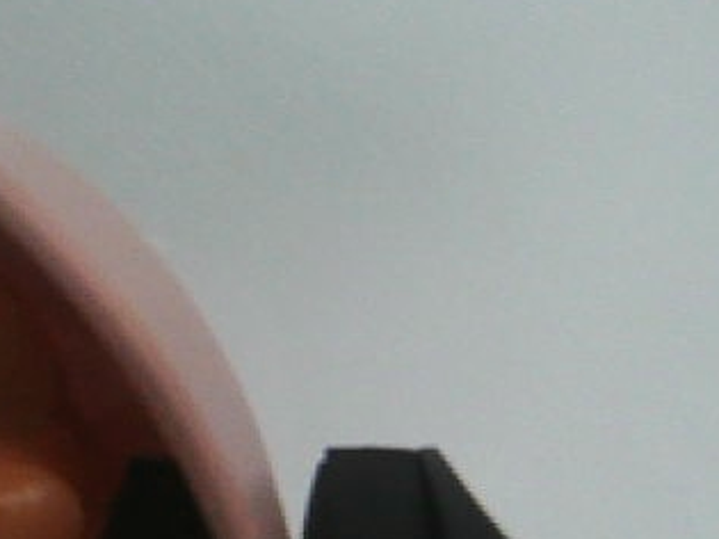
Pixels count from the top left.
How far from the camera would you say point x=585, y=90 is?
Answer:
Roughly 268 millimetres.
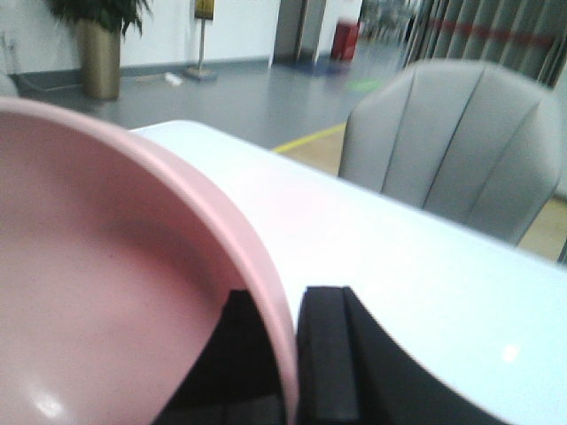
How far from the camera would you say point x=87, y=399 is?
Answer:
Roughly 154 millimetres.
